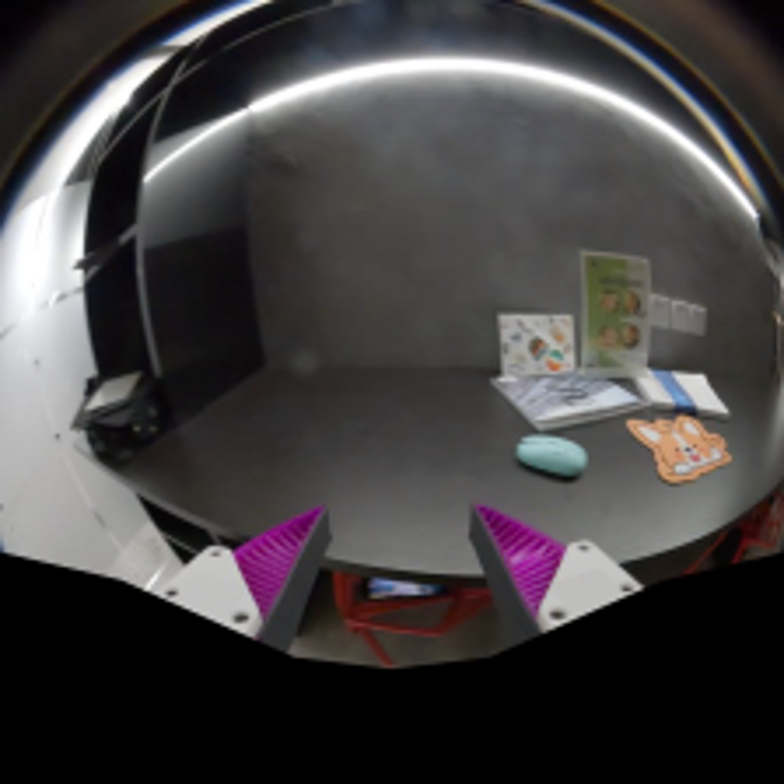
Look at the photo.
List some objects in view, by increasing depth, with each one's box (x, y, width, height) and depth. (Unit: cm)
1. teal computer mouse: [514, 434, 74, 42], 38.2 cm
2. red stool: [332, 574, 162, 94], 43.0 cm
3. magazine: [494, 374, 154, 56], 55.4 cm
4. green booklet: [581, 252, 70, 126], 55.7 cm
5. white illustrated card: [497, 315, 77, 59], 69.3 cm

